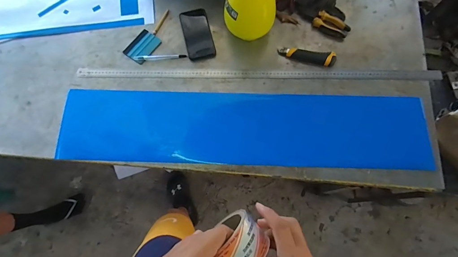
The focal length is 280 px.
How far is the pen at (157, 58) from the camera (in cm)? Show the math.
Edge pixels: (133, 58), (186, 57)
Physical span across the line of sight ≈ 15.4 cm
Apparent span = √((186 − 133)² + (58 − 57)²) = 53 px
Distance from the camera = focal length × physical span / apparent span = 280 × 15.4 / 53 = 81.4 cm
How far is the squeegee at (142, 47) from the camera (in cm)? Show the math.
Edge pixels: (154, 34), (131, 59)
Physical span across the line of sight ≈ 9.9 cm
Apparent span = √((154 − 131)² + (59 − 34)²) = 34 px
Distance from the camera = focal length × physical span / apparent span = 280 × 9.9 / 34 = 81.5 cm
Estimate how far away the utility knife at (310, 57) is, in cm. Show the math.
Edge pixels: (278, 53), (336, 59)
Physical span across the line of sight ≈ 16.7 cm
Apparent span = √((336 − 278)² + (59 − 53)²) = 58 px
Distance from the camera = focal length × physical span / apparent span = 280 × 16.7 / 58 = 80.6 cm
